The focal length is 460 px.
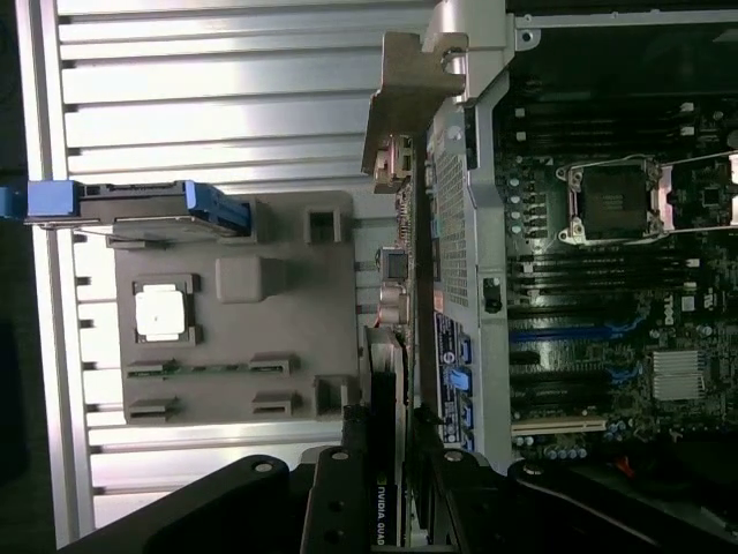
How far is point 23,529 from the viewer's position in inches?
50.42

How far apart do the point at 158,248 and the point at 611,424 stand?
1.437 ft

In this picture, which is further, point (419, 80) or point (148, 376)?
point (148, 376)

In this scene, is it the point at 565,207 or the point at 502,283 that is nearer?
the point at 502,283

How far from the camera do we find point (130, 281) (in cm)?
41.3

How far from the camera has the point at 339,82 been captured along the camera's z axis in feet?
1.375

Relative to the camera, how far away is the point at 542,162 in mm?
403

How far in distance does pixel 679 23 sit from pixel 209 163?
0.367 m

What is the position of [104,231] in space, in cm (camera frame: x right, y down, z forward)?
(-17.7, -3.4, 30.2)

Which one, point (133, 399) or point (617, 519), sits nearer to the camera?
point (617, 519)

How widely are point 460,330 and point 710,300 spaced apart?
0.270m

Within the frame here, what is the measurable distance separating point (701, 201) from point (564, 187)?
12.7 cm

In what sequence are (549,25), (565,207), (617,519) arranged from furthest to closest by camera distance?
1. (565,207)
2. (549,25)
3. (617,519)

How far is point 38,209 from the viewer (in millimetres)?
250

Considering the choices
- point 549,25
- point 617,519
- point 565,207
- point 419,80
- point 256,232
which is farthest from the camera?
point 565,207

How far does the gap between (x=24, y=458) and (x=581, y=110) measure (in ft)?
5.244

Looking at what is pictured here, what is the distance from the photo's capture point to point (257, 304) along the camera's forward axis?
41.9cm

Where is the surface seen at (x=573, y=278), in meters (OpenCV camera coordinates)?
(0.185, -0.003, 0.406)

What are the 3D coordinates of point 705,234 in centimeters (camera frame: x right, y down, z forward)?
(30.6, -4.3, 40.7)

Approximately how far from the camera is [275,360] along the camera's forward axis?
39.7 centimetres

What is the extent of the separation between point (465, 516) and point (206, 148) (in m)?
0.414

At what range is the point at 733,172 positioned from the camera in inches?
13.97

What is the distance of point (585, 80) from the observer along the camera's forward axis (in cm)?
35.8
